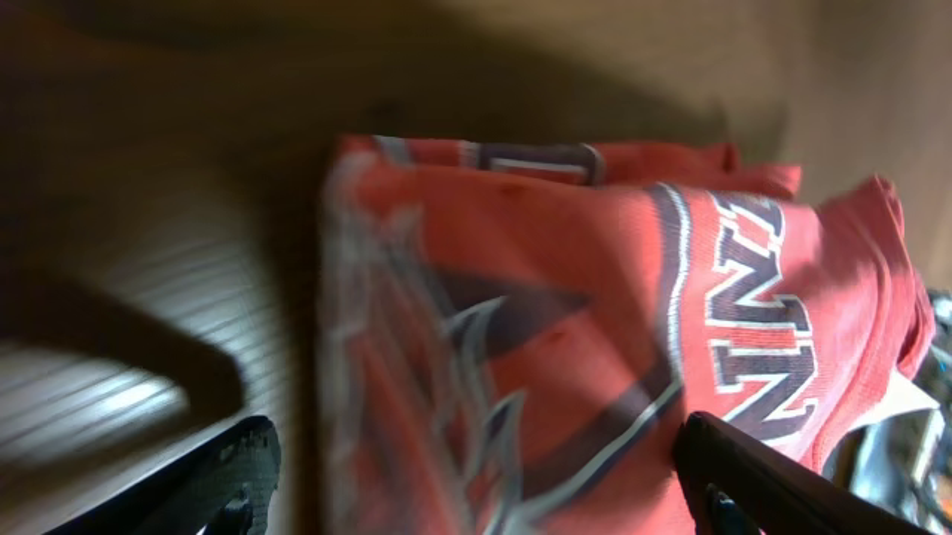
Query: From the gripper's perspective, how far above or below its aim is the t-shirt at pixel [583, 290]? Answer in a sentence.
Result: Relative to where the jaws point in the wrist view, the t-shirt is 1.2 inches up.
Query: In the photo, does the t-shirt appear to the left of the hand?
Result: no
